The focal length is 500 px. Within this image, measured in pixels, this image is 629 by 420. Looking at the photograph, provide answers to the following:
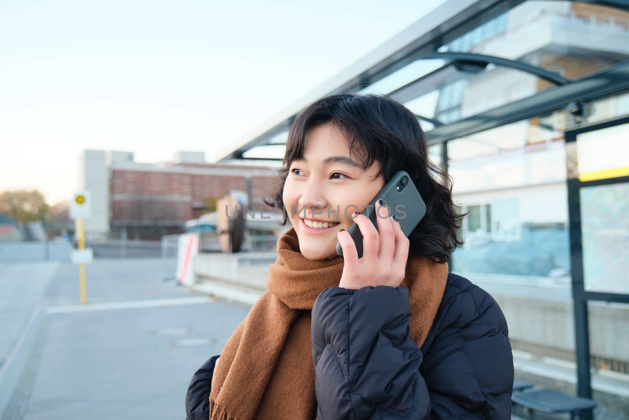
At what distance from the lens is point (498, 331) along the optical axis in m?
1.26

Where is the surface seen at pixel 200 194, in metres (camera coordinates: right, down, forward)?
(-18.01, -2.49, 79.56)

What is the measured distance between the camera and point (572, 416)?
11.7ft

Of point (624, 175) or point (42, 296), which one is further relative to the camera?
point (42, 296)

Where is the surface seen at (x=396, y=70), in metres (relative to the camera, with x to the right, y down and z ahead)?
(0.59, -0.99, 3.59)

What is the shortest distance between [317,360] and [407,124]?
70 centimetres

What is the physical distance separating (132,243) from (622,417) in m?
48.8

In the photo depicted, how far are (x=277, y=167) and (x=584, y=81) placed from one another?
108 inches

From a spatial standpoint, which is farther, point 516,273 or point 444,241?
point 516,273

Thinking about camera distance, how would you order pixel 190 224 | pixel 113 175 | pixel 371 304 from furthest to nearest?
pixel 113 175, pixel 190 224, pixel 371 304

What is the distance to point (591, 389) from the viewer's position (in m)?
4.11

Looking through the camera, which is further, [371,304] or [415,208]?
[415,208]

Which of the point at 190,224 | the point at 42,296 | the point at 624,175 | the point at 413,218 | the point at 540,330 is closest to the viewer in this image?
the point at 413,218

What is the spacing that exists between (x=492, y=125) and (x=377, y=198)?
335cm

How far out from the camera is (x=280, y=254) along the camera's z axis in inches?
61.9

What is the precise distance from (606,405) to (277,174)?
376 centimetres

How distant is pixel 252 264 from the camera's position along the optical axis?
1293 cm

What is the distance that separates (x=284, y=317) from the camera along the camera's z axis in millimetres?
1453

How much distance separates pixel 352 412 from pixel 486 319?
1.40ft

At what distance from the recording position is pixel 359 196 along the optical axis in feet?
4.35

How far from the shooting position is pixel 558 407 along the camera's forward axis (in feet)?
11.1

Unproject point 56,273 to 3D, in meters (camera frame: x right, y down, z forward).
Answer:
(-11.38, 2.79, 22.17)

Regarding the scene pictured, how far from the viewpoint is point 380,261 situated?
3.82 ft
